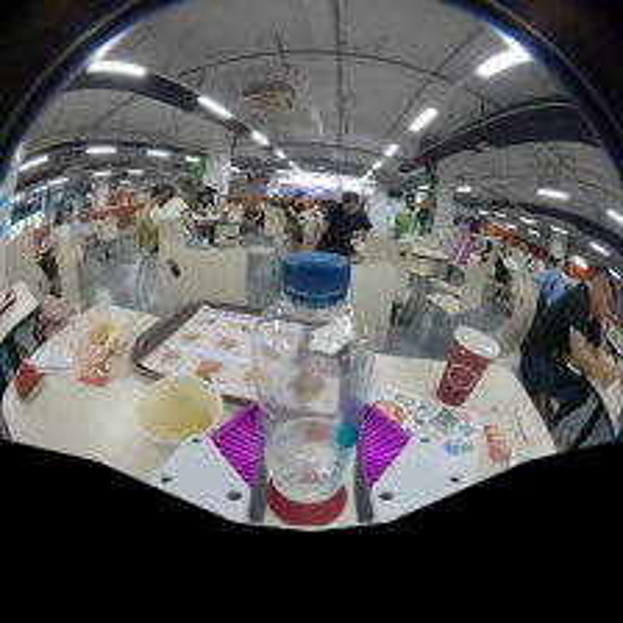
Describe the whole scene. A gripper is at a pale table in a busy indoor dining hall, with a clear plastic bottle between its purple fingers. The table also holds a tray, a pale bowl, a cup with a white lid and some food wrappers. Behind it, people sit at other tables among pale chairs under rows of ceiling lights.
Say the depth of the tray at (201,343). 44.5 centimeters
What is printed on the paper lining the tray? Pictures of food
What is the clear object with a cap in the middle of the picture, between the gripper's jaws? Bottle
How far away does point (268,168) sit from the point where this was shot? 693.4 centimeters
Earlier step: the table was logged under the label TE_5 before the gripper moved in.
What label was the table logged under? The table was logged under the label TE_5.
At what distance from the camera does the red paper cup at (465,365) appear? 32.3 centimeters
